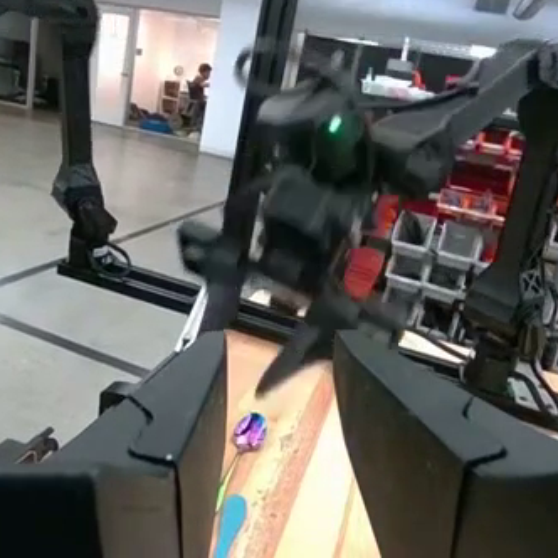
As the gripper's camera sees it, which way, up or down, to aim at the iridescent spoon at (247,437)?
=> Down
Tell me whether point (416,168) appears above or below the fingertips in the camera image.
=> Above
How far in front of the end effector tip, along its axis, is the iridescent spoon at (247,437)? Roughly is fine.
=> 0.34 m
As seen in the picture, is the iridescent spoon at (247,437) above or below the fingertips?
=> Below
